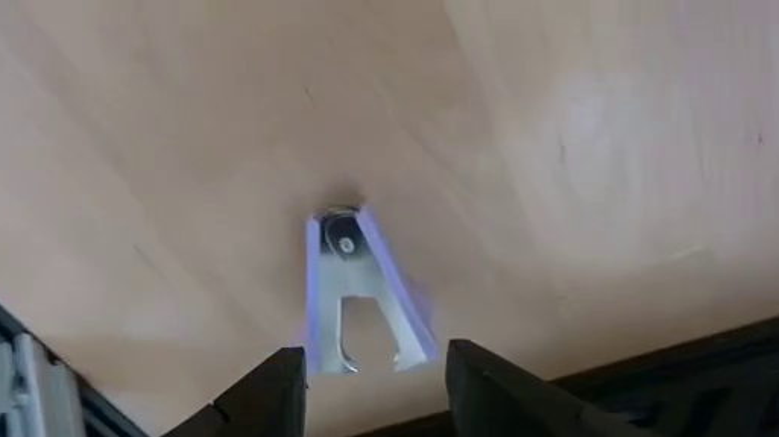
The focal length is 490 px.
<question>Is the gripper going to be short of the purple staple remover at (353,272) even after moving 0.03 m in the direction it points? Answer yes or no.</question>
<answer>yes</answer>
